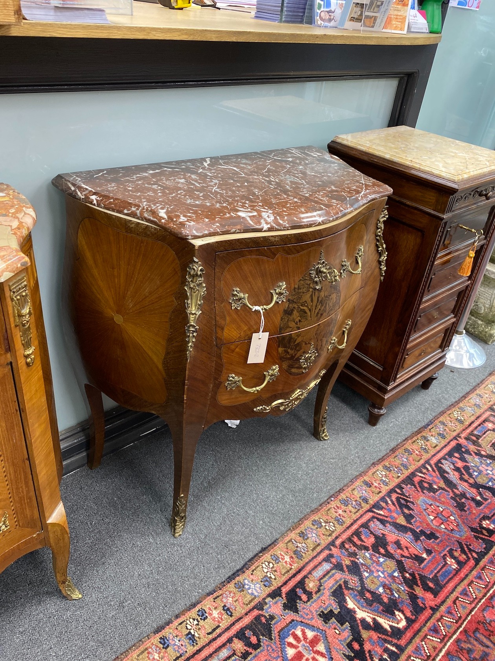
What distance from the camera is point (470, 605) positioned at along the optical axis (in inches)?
51.9

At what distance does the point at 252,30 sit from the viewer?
1219 millimetres

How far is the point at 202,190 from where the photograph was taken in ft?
3.67

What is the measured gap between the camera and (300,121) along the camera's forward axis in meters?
1.63

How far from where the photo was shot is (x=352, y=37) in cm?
143

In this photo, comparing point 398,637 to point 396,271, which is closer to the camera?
point 398,637

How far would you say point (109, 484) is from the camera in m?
1.50

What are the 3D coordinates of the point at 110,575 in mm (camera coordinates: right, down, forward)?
(-346, 616, 1266)

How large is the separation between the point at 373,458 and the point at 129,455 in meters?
0.82

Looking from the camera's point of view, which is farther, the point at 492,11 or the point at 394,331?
the point at 492,11

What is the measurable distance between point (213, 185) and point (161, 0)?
2.39ft

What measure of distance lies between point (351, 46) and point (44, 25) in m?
1.01

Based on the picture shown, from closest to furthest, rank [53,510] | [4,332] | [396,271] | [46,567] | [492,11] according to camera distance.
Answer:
[4,332] → [53,510] → [46,567] → [396,271] → [492,11]

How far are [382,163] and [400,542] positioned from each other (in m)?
1.12

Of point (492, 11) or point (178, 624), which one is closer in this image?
point (178, 624)

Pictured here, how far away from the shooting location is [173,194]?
107cm

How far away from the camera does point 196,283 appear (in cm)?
98

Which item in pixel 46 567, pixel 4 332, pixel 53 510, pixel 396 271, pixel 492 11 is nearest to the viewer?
pixel 4 332

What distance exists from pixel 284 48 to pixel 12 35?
0.76 meters

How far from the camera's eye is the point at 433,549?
1.45m

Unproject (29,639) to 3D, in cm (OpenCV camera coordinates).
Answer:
(-49, 69, 113)

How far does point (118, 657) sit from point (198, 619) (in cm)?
19

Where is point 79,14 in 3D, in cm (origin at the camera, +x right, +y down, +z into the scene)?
(-33, -61, 97)
